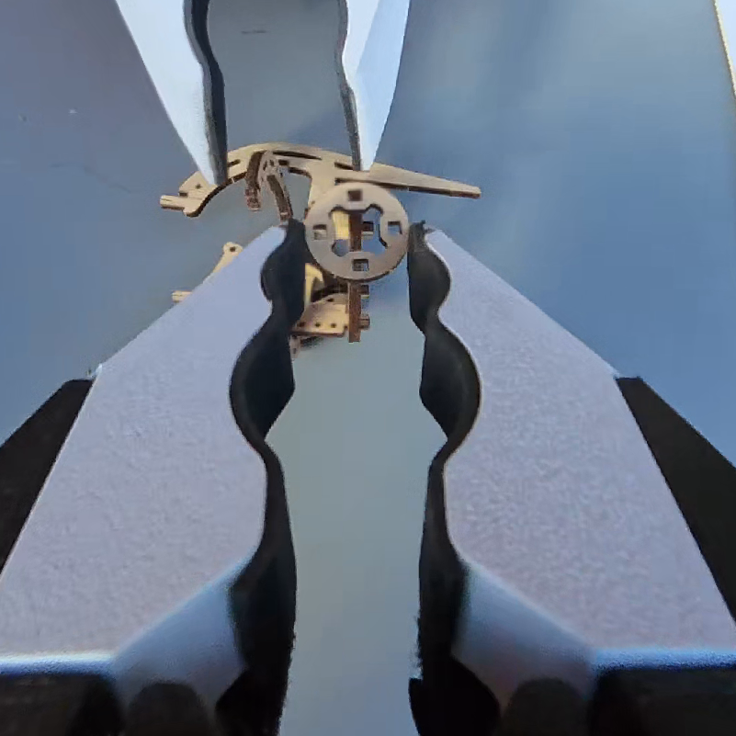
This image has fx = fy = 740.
Query: Tell me the distance from the viewpoint to point (442, 664). (Unit: cm) Number only.
Result: 18.8
Query: Could you figure out which of point (469, 630) and point (363, 432) is farther away?
Result: point (363, 432)
Query: Point (271, 563) is less than 20 cm from camera, true? (Y/N)
Result: Y.
Query: How much distance separates the camera from point (270, 59)? (Unit: cm) Number only.
Result: 23.9
Query: From the camera, how far is point (654, 153)? (Unit: cm) Number only.
Result: 23.0
Query: In three-dimensional space, how far apart are point (442, 664) and point (270, 59)? (Unit: cm) Number only.
Result: 18.9
Query: Straight-line distance, point (363, 432) to point (654, 153)? (Unit: cm) Number only.
Result: 12.9
Query: Estimate the distance from the camera to point (286, 375). (Unit: cm) Number only.
Result: 10.9
